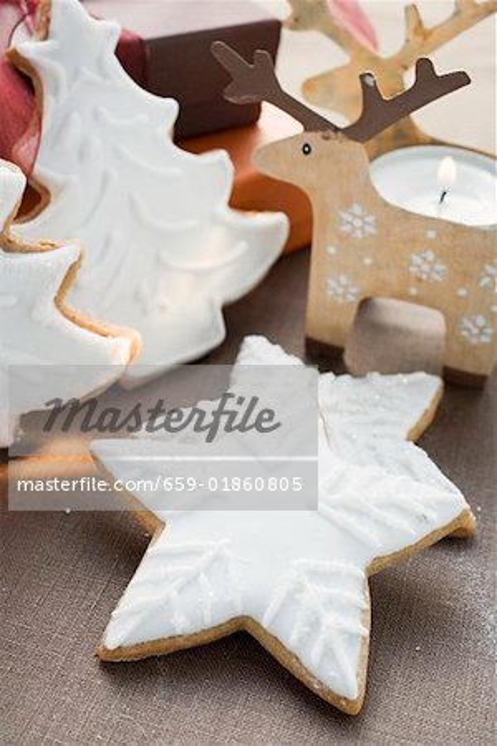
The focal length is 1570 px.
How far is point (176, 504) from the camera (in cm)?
37.8
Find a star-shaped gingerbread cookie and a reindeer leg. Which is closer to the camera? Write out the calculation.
Star-shaped gingerbread cookie: at (275, 564), depth: about 36.6 cm
Reindeer leg: at (328, 327), depth: about 44.3 cm
Comparison: 36.6 < 44.3
Answer: star-shaped gingerbread cookie
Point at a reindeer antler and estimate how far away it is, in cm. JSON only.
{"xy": [373, 101], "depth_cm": 39.8}
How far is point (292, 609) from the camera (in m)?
0.36
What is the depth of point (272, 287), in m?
0.47
